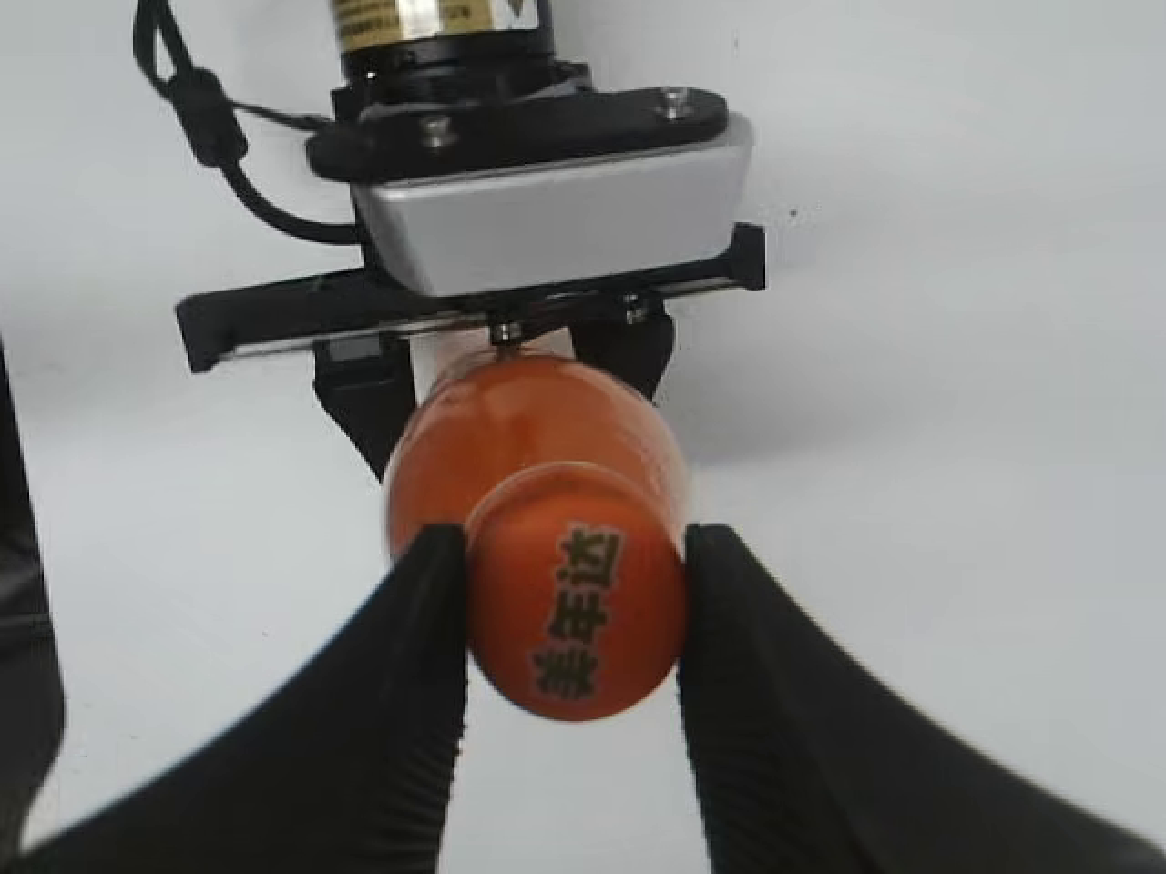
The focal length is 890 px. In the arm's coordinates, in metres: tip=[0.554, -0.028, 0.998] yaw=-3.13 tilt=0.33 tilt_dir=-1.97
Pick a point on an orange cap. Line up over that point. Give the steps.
Orange cap: at (578, 614)
Going straight down, the gripper lands at: (578, 592)
Offset right in the image ≈ -0.002 m
Offset up in the image ≈ 0.002 m
Image right, in the arm's axes = (cos(yaw), sin(yaw)) = (cos(-3.13), sin(-3.13)) = (-1.000, -0.012)
Image up, in the arm's axes = (-sin(yaw), cos(yaw)) = (0.012, -1.000)
Move = offset right · image right + offset up · image up = -0.002 · (-1.000, -0.012) + 0.002 · (0.012, -1.000) = (0.002, -0.002) m
Target = tip + move = (0.554, -0.028) + (0.002, -0.002) = (0.556, -0.030) m
Length of the move = √(0.002² + (-0.002)²) = 0.003 m
Already lined up (within 0.02 m)? 0.003 < 0.02, so yes
